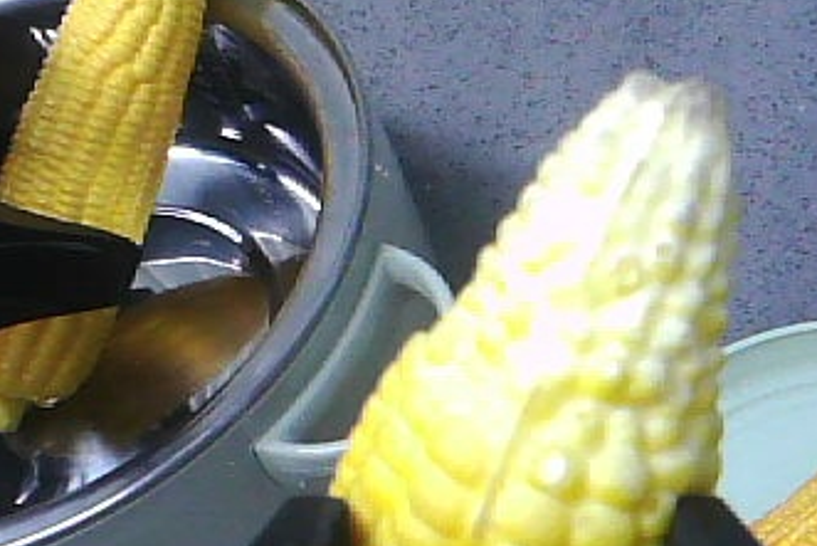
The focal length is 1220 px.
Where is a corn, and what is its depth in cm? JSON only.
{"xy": [529, 443], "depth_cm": 11.4}
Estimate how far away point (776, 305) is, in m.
0.471
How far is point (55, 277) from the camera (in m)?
0.358
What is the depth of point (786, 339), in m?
0.433
